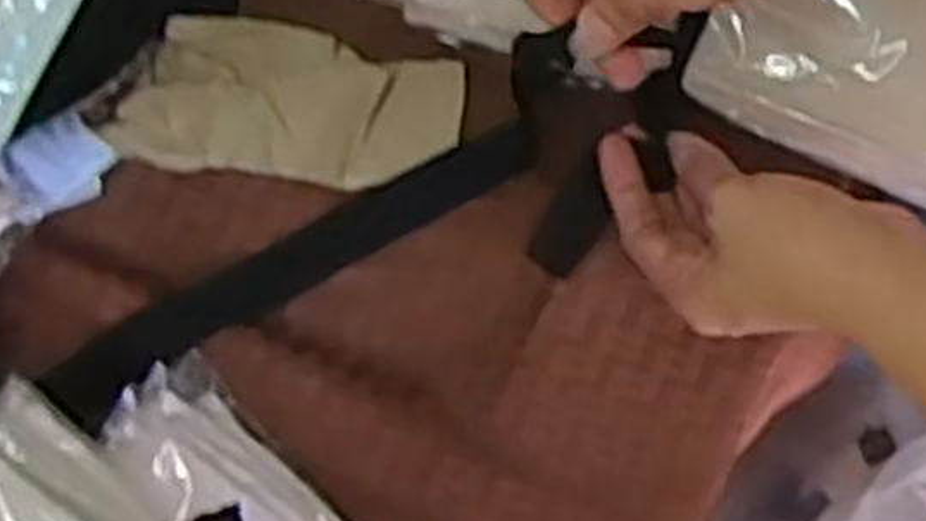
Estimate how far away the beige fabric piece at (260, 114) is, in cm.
59.9
